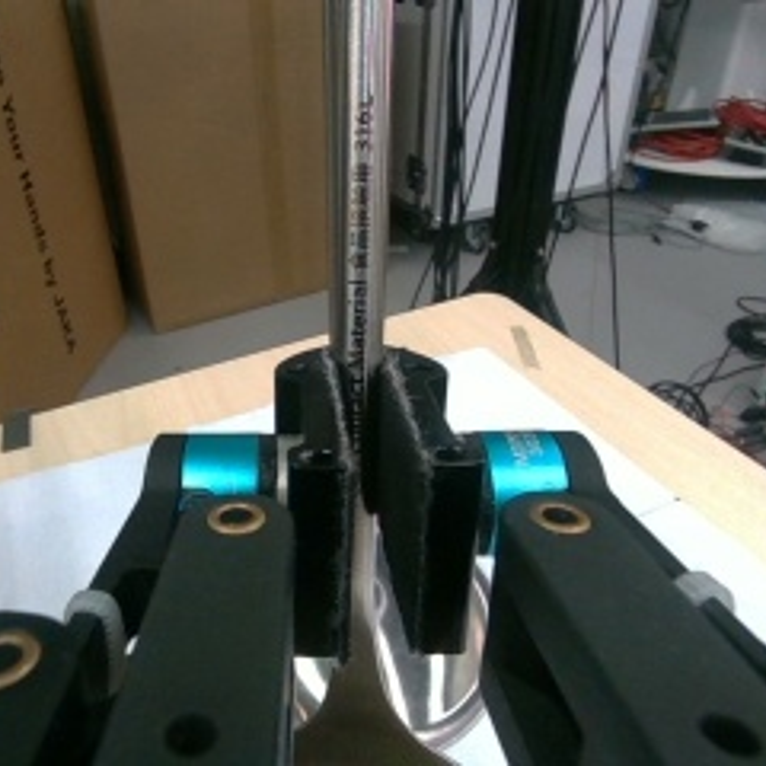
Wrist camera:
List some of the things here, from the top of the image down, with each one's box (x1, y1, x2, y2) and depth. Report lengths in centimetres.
1. brown cardboard box: [80, 0, 329, 332]; 164.0 cm
2. black metal stand: [466, 0, 581, 329]; 115.1 cm
3. red cable: [635, 131, 721, 163]; 254.1 cm
4. shiny metal bowl: [294, 555, 488, 750]; 30.7 cm

